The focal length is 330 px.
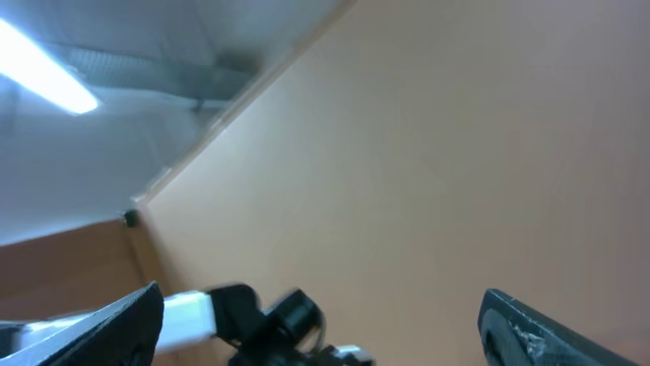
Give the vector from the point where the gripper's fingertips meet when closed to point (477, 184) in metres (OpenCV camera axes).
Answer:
(0.279, -0.030, 0.493)

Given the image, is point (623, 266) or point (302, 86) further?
point (302, 86)

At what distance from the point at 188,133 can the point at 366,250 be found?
124.16 inches

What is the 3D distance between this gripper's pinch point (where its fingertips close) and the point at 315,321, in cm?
41.8

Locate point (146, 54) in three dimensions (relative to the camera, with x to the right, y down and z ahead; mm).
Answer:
(-1357, -989, 2535)

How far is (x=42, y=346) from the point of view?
2.37 inches

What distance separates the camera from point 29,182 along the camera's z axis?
2.524 metres

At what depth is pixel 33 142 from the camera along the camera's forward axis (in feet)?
8.349

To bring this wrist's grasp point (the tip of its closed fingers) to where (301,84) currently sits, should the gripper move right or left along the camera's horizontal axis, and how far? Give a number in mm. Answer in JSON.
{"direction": "left", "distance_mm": 47}

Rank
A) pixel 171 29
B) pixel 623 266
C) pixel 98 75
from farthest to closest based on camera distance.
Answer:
pixel 171 29, pixel 98 75, pixel 623 266

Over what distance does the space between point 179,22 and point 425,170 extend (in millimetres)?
2569

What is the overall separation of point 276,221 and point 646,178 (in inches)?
27.64

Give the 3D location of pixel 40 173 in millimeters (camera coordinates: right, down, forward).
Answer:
(-2219, -68, 2569)

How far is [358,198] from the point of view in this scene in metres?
0.718

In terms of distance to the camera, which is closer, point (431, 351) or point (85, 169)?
point (431, 351)

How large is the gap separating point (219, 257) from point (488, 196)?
0.751 metres

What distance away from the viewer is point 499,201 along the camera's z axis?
57.2 cm

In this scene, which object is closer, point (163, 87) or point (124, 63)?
point (124, 63)

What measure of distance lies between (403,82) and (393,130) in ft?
0.304

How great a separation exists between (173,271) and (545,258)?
1076 mm

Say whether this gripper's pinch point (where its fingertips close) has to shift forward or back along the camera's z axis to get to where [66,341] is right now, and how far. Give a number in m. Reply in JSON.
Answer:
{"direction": "back", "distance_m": 0.032}

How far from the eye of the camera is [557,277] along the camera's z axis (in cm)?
54.1

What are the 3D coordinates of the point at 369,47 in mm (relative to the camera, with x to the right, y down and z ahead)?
(95, -271, 661)

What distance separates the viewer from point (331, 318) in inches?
31.26

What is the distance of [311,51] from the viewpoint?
732 mm

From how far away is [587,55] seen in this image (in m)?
0.485

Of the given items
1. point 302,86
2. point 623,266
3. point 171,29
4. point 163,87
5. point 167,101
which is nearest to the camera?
point 623,266
